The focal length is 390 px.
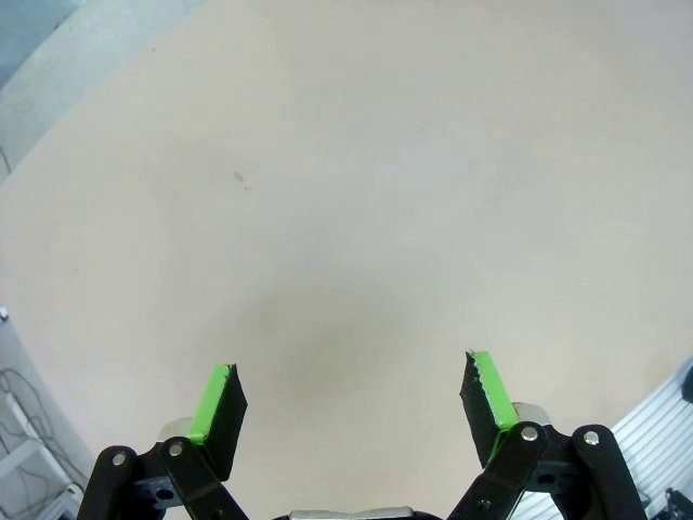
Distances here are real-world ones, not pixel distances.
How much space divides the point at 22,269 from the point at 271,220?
0.989 feet

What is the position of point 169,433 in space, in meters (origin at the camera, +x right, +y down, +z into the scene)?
(-0.050, 0.048, 0.097)

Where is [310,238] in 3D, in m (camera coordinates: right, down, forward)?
(-0.031, -0.023, 0.332)

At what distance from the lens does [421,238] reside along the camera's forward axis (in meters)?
0.33

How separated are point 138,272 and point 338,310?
19.2 centimetres

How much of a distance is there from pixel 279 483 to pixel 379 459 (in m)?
0.10

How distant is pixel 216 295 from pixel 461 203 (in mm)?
231

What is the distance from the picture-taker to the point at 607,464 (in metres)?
0.07

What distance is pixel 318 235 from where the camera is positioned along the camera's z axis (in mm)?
332

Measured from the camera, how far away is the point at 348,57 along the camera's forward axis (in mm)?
318

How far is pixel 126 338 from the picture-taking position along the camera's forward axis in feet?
1.11

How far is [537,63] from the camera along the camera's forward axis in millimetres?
318

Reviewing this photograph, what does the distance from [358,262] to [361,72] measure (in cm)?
16.9

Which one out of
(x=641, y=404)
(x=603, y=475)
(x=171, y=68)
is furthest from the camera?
(x=641, y=404)

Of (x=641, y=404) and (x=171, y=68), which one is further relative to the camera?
(x=641, y=404)

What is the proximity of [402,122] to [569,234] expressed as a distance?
18.9 cm

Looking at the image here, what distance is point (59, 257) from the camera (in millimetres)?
332

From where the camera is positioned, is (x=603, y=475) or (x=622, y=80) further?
(x=622, y=80)

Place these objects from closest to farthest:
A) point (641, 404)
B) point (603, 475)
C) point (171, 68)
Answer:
point (603, 475), point (171, 68), point (641, 404)

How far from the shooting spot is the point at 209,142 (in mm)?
324

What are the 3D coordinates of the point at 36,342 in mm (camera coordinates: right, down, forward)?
(-352, 87, 341)

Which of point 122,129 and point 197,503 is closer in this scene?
point 197,503

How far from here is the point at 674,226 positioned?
1.086 feet
